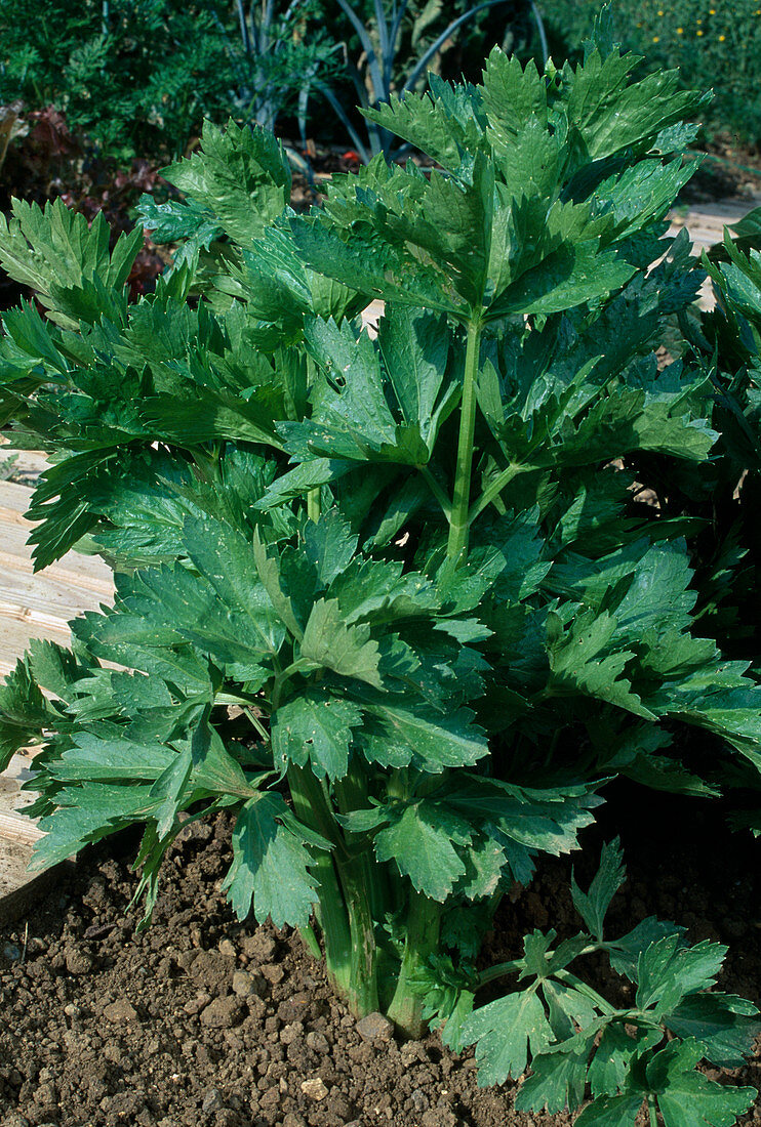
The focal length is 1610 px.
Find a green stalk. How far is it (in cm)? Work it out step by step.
Pixel: (465, 451)
Endpoints: (455, 561), (474, 316)
Span in the image = sqrt((474 - 455)**2 + (561 - 316)**2) = 246 px
Physical span ~ 12.9 cm
Depth = focal length * physical span / span in the image = 1610 * 12.9 / 246 = 84.4 cm
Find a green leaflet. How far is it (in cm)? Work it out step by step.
Pixel: (270, 866)
Endpoints: (257, 796), (281, 926)
Span in the image = sqrt((281 - 257)**2 + (926 - 796)**2) = 132 px
Physical span ~ 7.1 cm
Depth = focal length * physical span / span in the image = 1610 * 7.1 / 132 = 86.6 cm
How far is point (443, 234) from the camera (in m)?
0.790
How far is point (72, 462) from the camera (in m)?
0.927
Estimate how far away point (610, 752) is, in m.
0.931
